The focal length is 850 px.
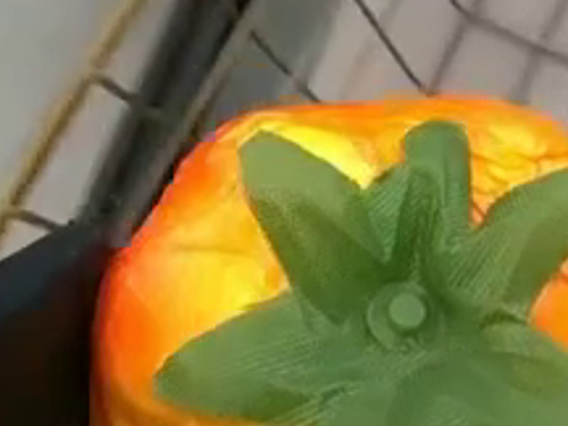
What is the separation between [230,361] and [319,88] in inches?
7.68

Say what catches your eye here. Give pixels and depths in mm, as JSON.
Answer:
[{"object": "orange-yellow fruit", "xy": [385, 327], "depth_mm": 79}]

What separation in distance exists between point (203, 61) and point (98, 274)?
179 mm

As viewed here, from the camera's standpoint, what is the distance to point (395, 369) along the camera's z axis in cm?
7.8

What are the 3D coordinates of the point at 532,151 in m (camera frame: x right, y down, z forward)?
(0.027, -0.007, 0.092)

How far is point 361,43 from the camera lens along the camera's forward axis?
0.872 ft

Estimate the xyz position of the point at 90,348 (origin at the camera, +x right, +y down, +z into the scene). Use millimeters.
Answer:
(-21, 15, 96)

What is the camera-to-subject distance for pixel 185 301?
87 millimetres

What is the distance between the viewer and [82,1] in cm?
122.2

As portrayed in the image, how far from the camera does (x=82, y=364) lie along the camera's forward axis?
0.10 metres

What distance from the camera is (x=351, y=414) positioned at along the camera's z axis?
0.251ft

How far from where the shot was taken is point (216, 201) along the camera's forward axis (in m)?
0.09

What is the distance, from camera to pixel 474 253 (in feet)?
0.26

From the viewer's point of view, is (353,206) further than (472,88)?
No

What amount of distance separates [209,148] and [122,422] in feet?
0.10

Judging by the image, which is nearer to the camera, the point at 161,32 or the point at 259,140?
the point at 259,140
